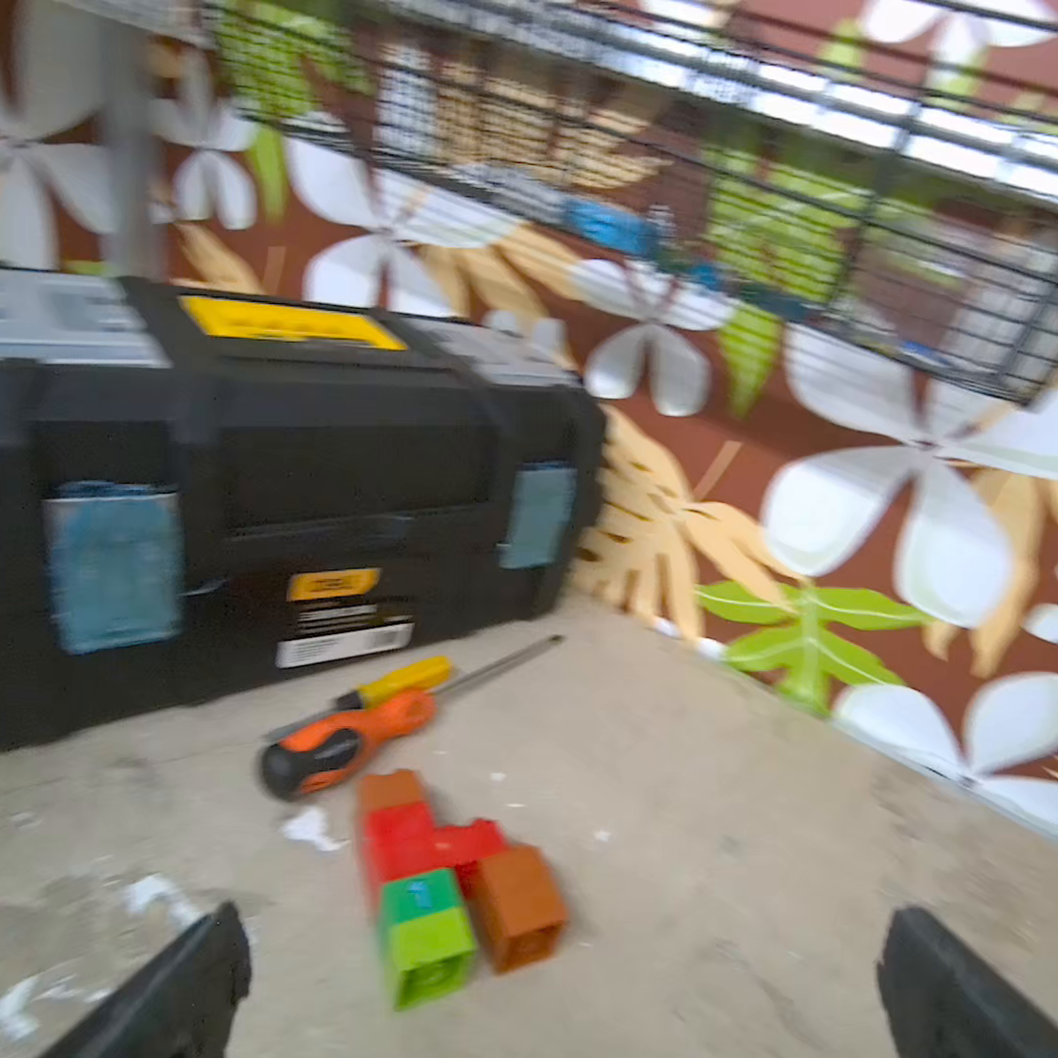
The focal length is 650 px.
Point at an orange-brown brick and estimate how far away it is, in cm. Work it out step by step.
Pixel: (519, 899)
Edge pixels: (480, 918), (559, 892)
Size in the image = √((559 - 480)² + (918 - 892)²) = 83 px
Actual size ≈ 3.8 cm
Distance = focal length · actual size / size in the image = 650 · 3.8 / 83 = 29.8 cm
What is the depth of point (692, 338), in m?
0.537
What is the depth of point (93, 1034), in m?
0.069
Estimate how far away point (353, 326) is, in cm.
45.1
